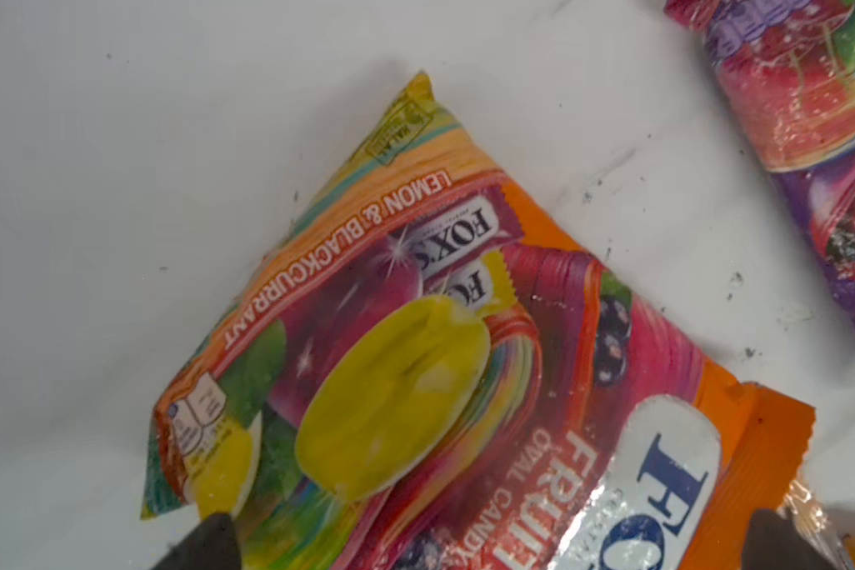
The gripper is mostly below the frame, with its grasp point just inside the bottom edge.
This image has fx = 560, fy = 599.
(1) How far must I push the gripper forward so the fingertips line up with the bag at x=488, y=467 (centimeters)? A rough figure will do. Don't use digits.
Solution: four centimetres
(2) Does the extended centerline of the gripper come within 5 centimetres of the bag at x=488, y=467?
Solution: yes
